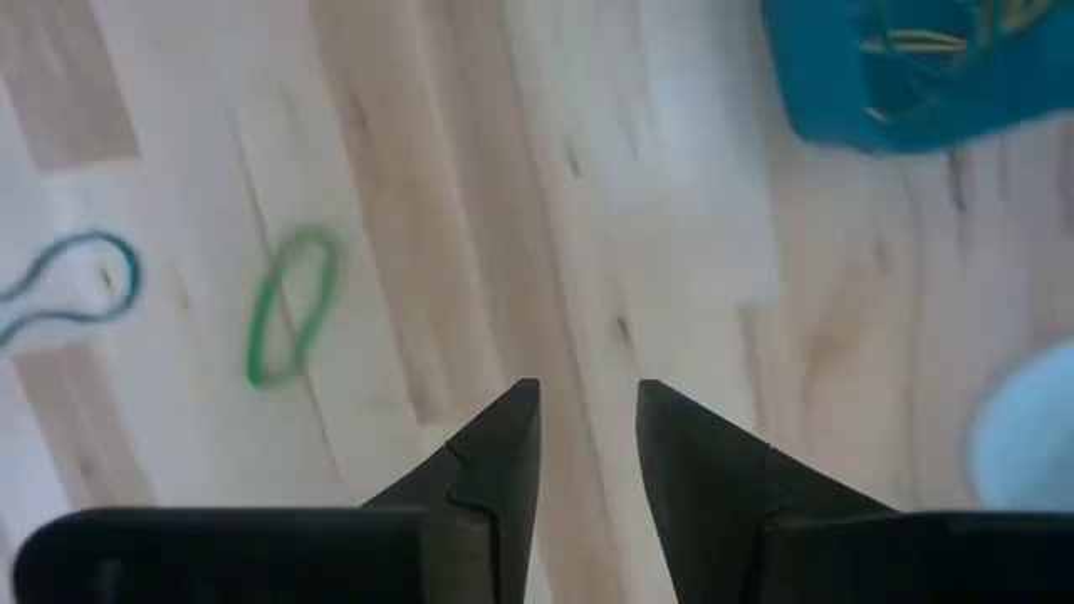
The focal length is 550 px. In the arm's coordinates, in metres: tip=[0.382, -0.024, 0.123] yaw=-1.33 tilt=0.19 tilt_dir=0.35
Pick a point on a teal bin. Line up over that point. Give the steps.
Teal bin: pixel (908, 74)
Going straight down, the gripper lands at: (568, 296)
Error right in the picture ≈ 0.140 m
Error up in the picture ≈ 0.094 m
Picture right, in the arm's axes = (cos(yaw), sin(yaw)) = (cos(-1.33), sin(-1.33)) = (0.238, -0.971)
Picture up, in the arm's axes = (-sin(yaw), cos(yaw)) = (0.971, 0.238)
Move = error right × picture right + error up × picture up = 0.140 × (0.238, -0.971) + 0.094 × (0.971, 0.238) = (0.125, -0.114) m
Target = tip + move = (0.382, -0.024) + (0.125, -0.114) = (0.507, -0.138) m
Length of the move = √(0.125² + (-0.114)²) = 0.169 m
Lined up to begin with (within 0.02 m)? 0.169 ≥ 0.02, so no
